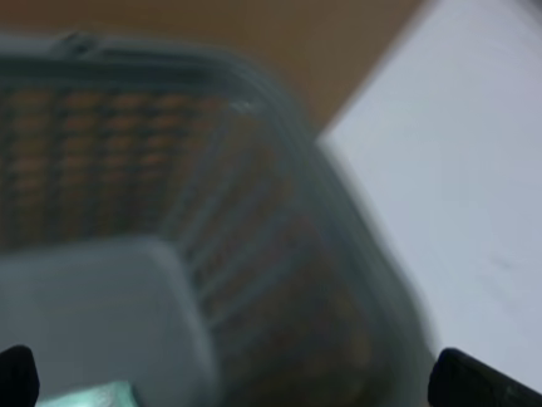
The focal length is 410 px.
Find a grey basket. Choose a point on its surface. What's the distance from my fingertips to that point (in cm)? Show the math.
Where the fingertips would meet: at (227, 371), depth ≈ 9.5 cm
Grey basket: at (84, 187), depth ≈ 38.6 cm
Ahead = object depth − fingertip depth = 38.6 − 9.5 = 29.1 cm
Right of the fingertips ≈ -13.8 cm
Down from the fingertips ≈ -7.1 cm
Straight-line distance = √(ahead² + right² + down²) = √(29.1² + (-13.8)² + (-7.1)²) = 33.0 cm
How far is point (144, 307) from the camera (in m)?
0.450
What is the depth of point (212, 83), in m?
0.346
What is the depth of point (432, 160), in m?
0.598
